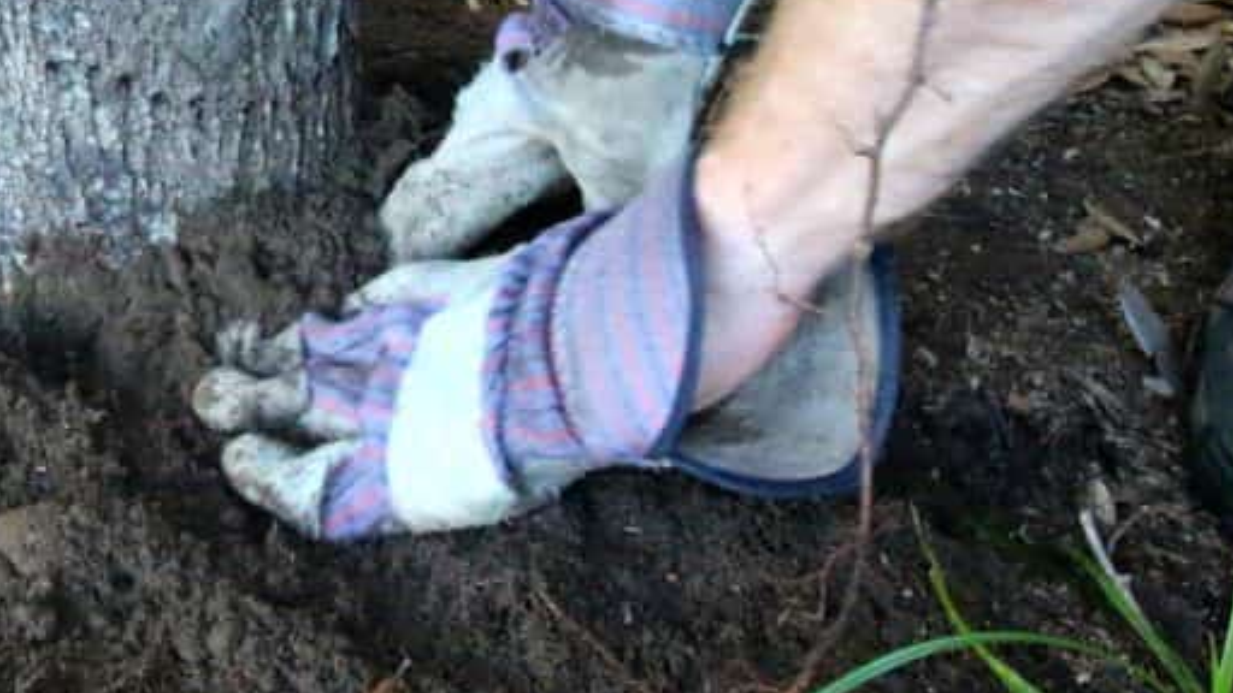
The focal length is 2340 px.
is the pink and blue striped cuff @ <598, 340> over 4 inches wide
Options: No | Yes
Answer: No
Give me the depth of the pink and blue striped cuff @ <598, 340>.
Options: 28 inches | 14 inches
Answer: 28 inches
